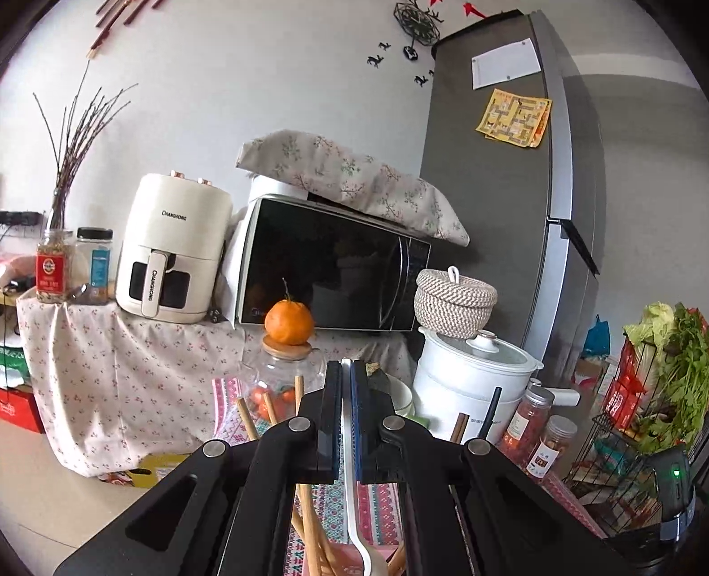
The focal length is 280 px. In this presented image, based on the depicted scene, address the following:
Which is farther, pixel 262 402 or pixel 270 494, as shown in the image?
pixel 262 402

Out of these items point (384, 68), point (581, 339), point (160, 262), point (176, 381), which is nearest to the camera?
point (160, 262)

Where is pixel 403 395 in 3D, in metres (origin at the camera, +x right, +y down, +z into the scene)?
(0.090, 0.193, 0.466)

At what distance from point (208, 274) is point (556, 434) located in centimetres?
71.5

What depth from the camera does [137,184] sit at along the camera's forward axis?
572 millimetres

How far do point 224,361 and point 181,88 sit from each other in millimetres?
826

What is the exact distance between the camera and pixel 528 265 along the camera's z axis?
0.647 metres

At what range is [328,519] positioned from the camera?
9.23 inches

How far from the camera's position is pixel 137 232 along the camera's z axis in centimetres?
41.5

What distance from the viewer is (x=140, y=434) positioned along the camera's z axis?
0.387 m

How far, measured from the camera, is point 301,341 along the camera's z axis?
43.9 centimetres

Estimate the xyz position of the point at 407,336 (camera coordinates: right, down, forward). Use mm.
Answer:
(161, 145, 816)

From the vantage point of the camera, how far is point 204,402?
52.0cm

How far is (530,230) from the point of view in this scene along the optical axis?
644mm

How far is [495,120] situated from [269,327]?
3.063ft

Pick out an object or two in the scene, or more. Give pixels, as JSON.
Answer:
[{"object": "white spoon", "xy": [355, 512]}]

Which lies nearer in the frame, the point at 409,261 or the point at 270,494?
the point at 270,494

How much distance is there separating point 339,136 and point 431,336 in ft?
2.511
